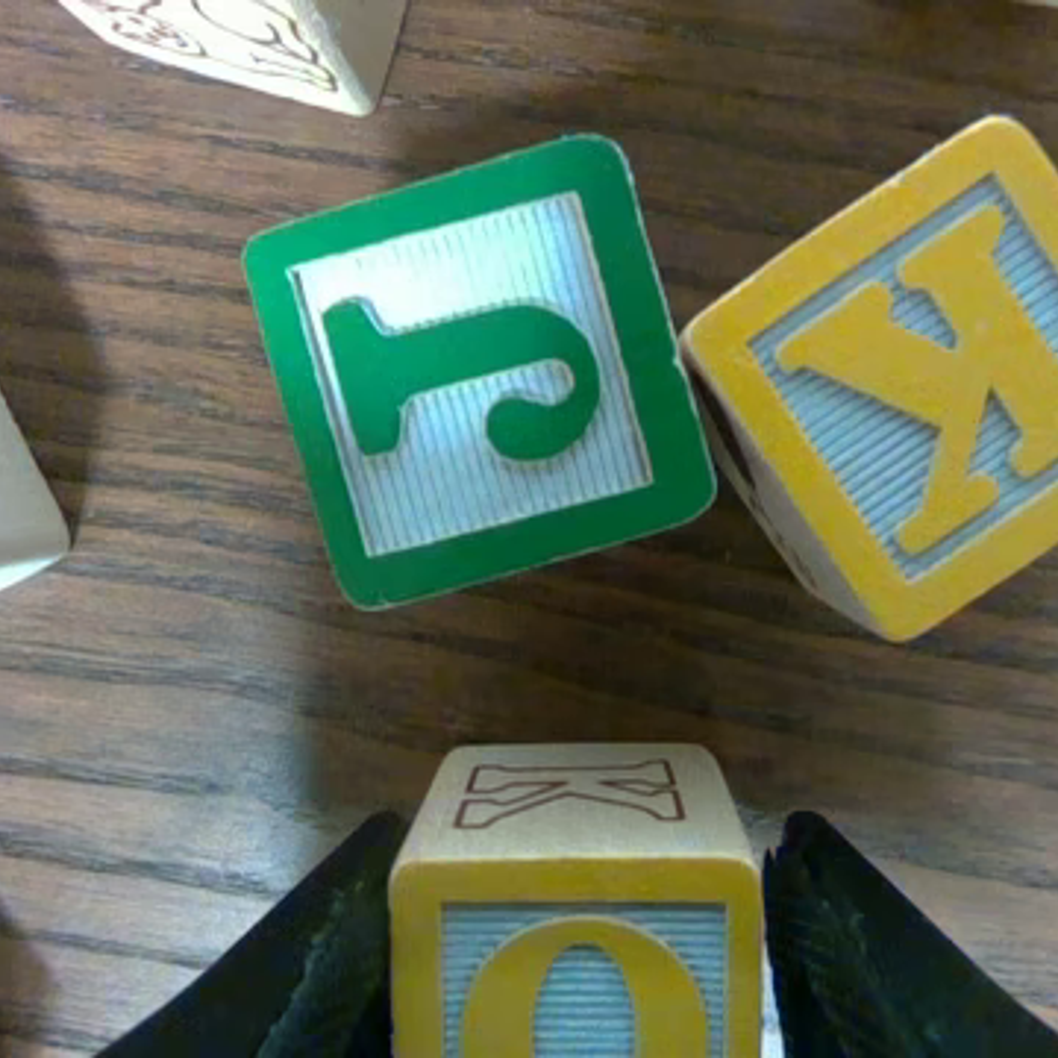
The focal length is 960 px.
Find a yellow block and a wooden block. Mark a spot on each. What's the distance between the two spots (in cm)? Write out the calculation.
Yellow block: pixel (938, 365), depth ≈ 7.1 cm
Wooden block: pixel (580, 915), depth ≈ 7.5 cm
Offset across the image ≈ 5.0 cm
Depth offset = 7.5 - 7.1 = 0.4 cm
Straight-line distance = √(offset across the image² + depth offset²) = √(5.0² + 0.4²) = 5.0 cm
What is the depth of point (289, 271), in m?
0.071
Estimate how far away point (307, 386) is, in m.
0.072
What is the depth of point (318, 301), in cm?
7.2
